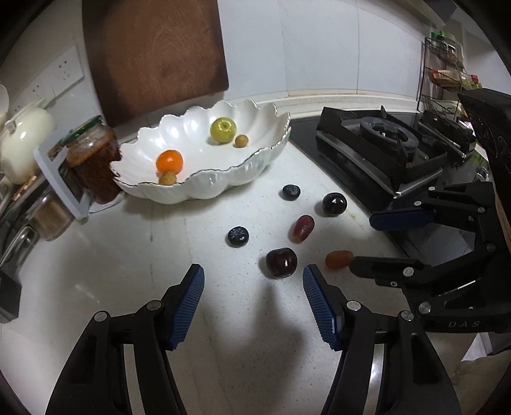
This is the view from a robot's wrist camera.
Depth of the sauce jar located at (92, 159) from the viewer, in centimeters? 21.8cm, roughly.
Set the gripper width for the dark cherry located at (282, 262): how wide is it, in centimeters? Somewhere near 2.8cm.
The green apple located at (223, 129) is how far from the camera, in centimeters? About 31.3cm from the camera.
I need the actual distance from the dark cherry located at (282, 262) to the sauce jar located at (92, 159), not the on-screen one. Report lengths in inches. Estimated: 12.1in.
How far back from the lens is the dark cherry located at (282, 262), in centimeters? The depth is 16.3cm.
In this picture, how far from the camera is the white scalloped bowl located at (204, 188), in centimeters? It's roughly 19.7cm from the lens.
